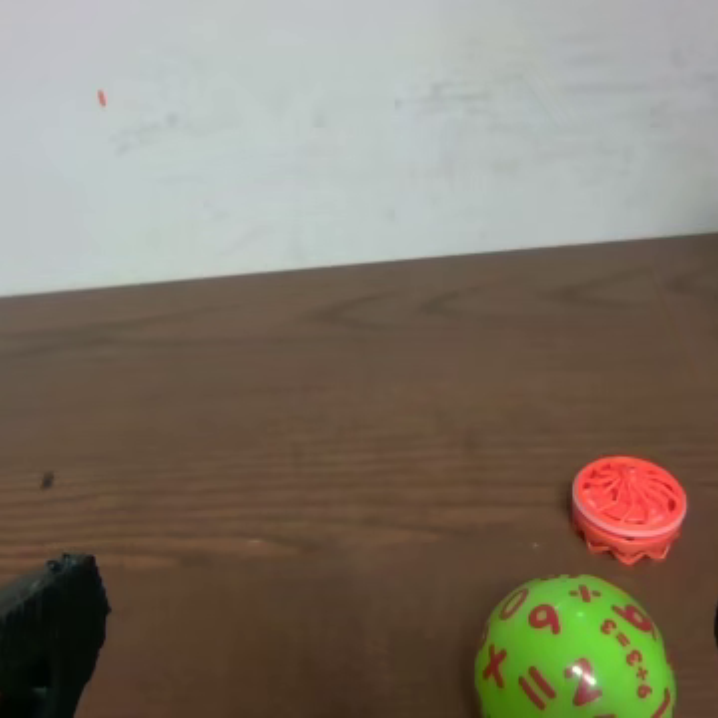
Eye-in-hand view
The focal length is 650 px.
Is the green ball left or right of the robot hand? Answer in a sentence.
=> Aligning the TCP with the green ball requires a shift to the right.
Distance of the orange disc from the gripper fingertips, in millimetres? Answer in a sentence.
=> The orange disc is located 237 millimeters from the end effector's fingertips.
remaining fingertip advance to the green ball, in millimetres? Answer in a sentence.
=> The gripper's remaining advance to be level with the green ball is 66 millimeters.
